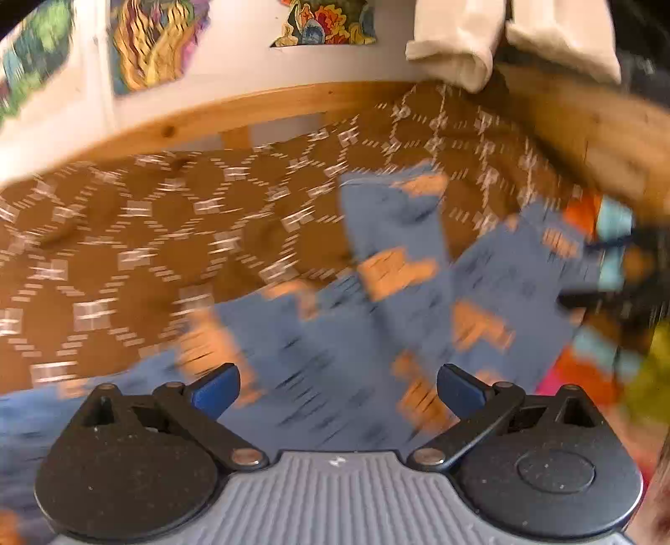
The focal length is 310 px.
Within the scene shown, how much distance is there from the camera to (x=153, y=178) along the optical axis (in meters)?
0.347

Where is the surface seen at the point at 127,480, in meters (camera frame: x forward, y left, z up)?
(0.042, 0.042, -0.038)

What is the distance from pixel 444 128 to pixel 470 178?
5.06 inches

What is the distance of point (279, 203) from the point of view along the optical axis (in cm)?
39.3

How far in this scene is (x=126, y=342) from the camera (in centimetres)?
22.2

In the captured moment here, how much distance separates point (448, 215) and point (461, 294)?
0.375 feet

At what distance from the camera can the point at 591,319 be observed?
0.236 metres

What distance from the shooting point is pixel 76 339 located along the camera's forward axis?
19.0cm

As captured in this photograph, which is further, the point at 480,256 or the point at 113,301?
the point at 480,256

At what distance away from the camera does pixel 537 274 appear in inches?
11.34

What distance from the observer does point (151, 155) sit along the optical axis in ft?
1.195

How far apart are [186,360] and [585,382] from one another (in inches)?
12.88

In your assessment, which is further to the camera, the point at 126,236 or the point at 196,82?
the point at 196,82

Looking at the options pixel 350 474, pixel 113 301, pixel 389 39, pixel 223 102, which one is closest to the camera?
pixel 350 474

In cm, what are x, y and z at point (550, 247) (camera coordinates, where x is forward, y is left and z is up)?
(30.8, -25.4, 5.3)

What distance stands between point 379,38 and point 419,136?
32.3 cm

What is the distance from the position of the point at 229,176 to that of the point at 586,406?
1.499 feet

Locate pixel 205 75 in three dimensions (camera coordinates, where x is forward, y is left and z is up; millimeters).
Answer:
(413, 235, 382)

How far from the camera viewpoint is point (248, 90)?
1.536ft

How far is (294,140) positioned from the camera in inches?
18.92

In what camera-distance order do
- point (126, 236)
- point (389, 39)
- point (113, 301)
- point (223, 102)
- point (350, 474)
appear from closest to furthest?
1. point (350, 474)
2. point (113, 301)
3. point (126, 236)
4. point (223, 102)
5. point (389, 39)

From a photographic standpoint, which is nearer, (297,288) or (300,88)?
(297,288)

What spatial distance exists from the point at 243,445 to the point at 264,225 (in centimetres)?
30.8
